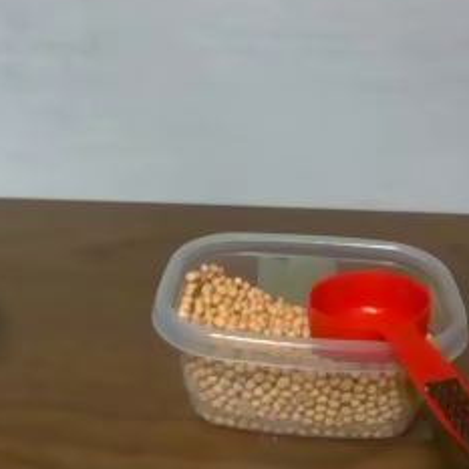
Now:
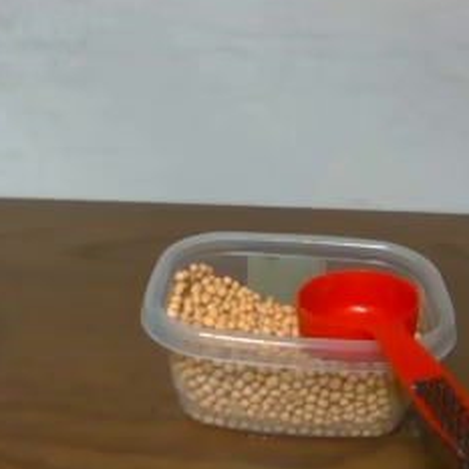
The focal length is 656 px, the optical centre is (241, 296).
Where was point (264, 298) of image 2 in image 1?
[275, 299]
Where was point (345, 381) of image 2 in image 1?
[356, 382]
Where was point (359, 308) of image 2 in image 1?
[370, 309]
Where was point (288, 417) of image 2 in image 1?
[299, 418]
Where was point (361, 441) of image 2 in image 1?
[372, 442]
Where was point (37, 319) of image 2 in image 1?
[47, 319]
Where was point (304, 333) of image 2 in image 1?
[315, 333]
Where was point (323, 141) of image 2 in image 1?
[332, 142]
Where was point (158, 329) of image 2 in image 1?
[169, 329]
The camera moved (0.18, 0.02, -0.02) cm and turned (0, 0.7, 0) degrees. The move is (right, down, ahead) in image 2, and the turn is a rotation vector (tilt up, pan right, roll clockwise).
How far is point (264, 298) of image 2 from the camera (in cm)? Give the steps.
Match in image 1: (275, 299)
Lens distortion: small
Corrected for the turn = (275, 299) rotated by (0, -0.7, 0) degrees = (267, 299)
Parallax in x = 267 − 264 = 3 px, too small to triangulate
Depth by eye ≈ 40.1 cm
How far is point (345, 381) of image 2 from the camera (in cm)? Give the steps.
Match in image 1: (356, 382)
Lens distortion: small
Corrected for the turn = (356, 382) rotated by (0, -0.7, 0) degrees = (348, 382)
Parallax in x = 348 − 345 = 3 px, too small to triangulate
Depth by eye ≈ 31.9 cm
